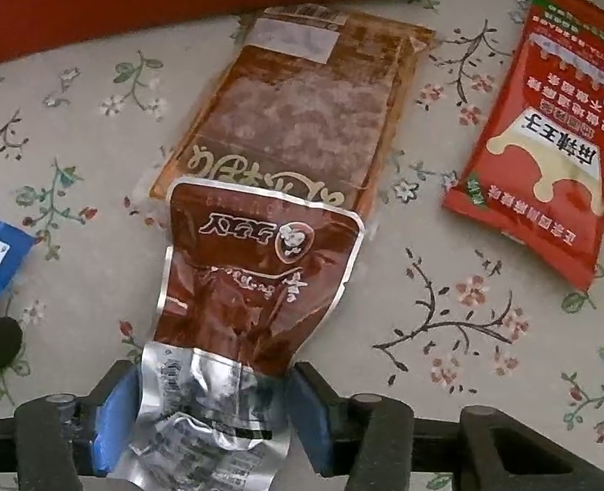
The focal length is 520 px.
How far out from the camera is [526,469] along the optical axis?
0.251 ft

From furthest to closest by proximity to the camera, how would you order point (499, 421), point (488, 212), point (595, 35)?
1. point (595, 35)
2. point (488, 212)
3. point (499, 421)

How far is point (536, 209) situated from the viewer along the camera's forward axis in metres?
0.17

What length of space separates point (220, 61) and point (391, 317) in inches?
4.83

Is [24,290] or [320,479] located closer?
[320,479]

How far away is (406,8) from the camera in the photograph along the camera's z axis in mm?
210

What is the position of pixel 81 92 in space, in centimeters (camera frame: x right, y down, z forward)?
(-9.3, -6.7, 20.3)

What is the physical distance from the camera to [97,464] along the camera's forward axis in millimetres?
86

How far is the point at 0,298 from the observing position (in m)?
0.17

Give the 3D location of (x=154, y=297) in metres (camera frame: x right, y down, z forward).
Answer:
(-0.050, 0.018, 0.171)

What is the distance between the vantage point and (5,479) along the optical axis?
0.15m

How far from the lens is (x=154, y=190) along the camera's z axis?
0.18 m

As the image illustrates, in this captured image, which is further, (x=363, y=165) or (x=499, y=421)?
(x=363, y=165)

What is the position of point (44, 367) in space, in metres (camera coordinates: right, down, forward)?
(-0.089, 0.043, 0.162)

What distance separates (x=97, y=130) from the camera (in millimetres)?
195

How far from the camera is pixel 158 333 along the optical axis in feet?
0.45

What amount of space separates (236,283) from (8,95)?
0.511ft

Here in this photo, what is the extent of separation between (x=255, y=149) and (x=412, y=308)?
7.6cm

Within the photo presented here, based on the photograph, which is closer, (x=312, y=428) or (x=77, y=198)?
(x=312, y=428)

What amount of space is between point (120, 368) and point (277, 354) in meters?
0.04

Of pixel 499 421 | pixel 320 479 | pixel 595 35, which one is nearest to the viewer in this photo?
pixel 499 421

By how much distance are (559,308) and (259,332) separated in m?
0.11

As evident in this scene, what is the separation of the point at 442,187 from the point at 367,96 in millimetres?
43
